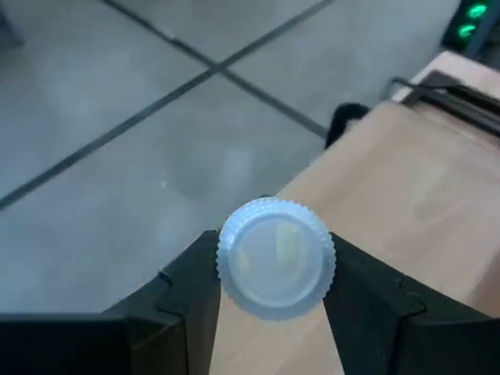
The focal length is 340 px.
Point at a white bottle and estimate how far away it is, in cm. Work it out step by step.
Position in the image: (276, 258)
Opposite edges: (276, 198), (276, 319)
Size in the image = 319 - 198 = 121 px
Physical size ≈ 3.1 cm
Distance from the camera = focal length · physical size / size in the image = 340 · 3.1 / 121 = 8.7 cm
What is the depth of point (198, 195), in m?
1.559
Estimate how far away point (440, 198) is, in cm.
35.6
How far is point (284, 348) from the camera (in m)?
0.278
